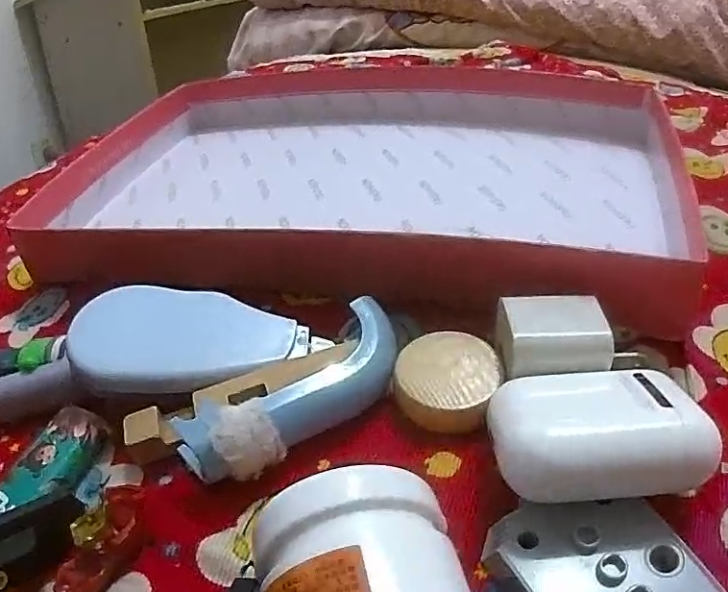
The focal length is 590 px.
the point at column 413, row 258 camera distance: 7 inches
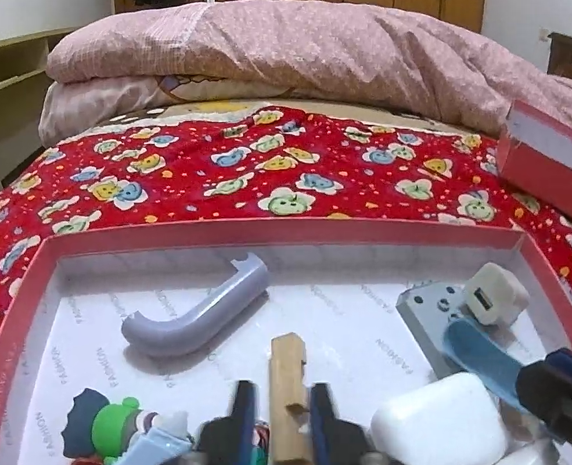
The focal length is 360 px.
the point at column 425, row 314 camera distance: 7 inches
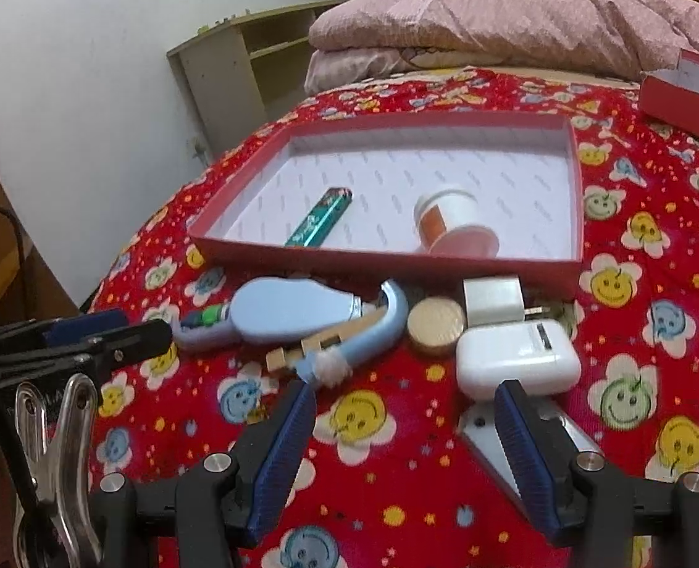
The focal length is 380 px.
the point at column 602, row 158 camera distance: 10 inches
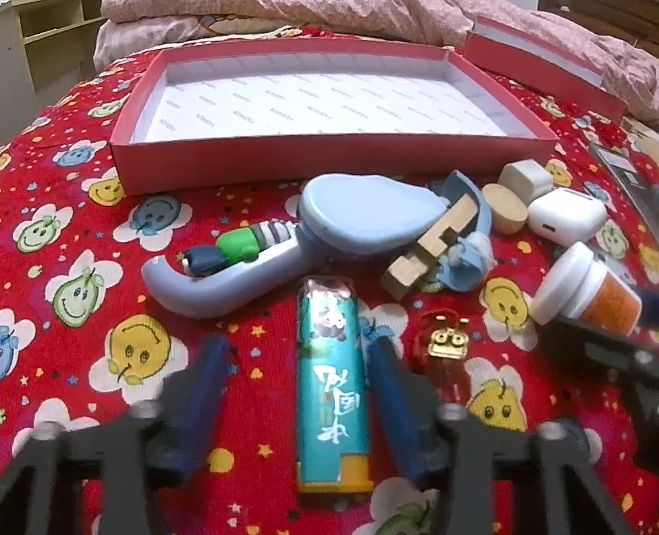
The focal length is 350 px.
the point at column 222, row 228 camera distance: 6 inches
